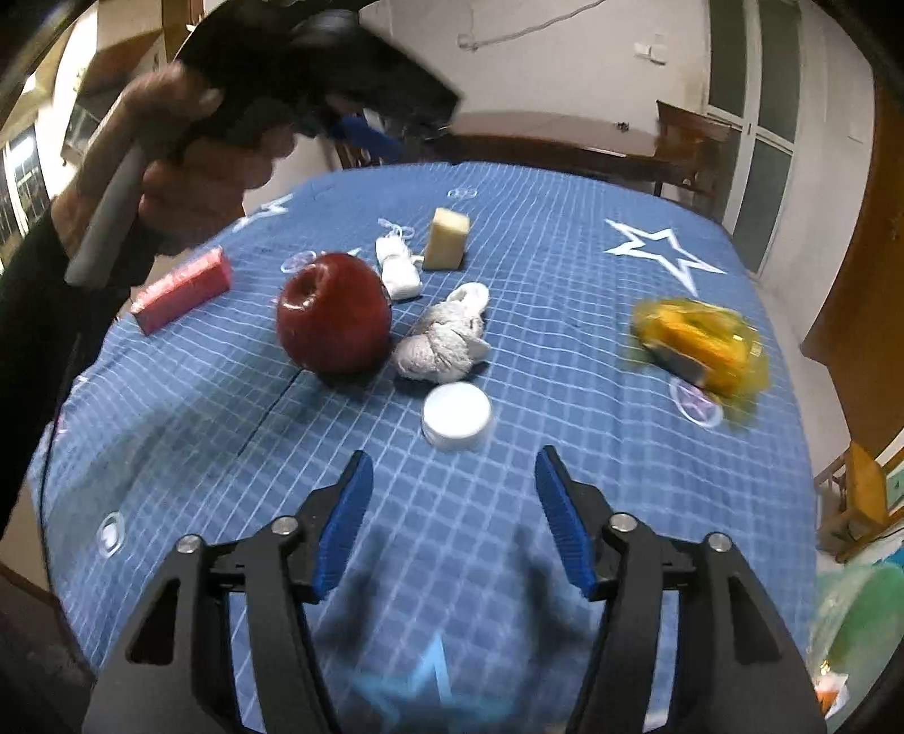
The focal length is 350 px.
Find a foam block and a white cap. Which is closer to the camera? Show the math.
Foam block: at (447, 239), depth ≈ 26.9 cm
White cap: at (456, 416), depth ≈ 17.0 cm
Depths: 17.0 < 26.9
Closer to the camera: white cap
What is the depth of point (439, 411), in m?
0.174
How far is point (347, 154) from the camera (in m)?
1.442
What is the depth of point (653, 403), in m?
0.181
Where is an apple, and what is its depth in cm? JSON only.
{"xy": [335, 314], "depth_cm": 17.6}
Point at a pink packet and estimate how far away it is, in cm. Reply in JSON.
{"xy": [184, 289], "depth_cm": 27.0}
